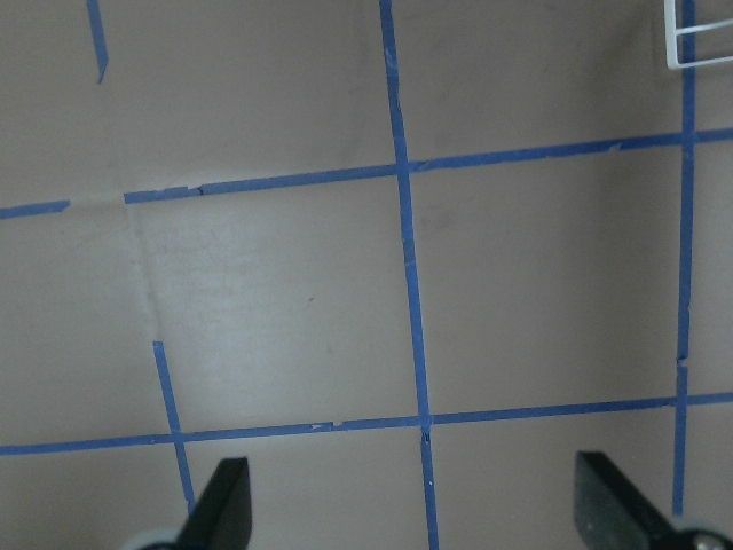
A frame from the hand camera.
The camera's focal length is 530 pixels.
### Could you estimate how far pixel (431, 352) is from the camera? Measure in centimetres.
Around 49.8 centimetres.

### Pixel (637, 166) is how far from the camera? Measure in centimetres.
Its depth is about 44.9 centimetres.

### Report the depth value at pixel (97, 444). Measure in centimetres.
54.0 centimetres from the camera.

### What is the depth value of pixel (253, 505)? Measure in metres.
Pixel (253, 505) sits about 0.546 metres away.

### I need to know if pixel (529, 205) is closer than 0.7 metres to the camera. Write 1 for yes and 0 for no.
1

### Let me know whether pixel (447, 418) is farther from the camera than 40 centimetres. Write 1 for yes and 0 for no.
1

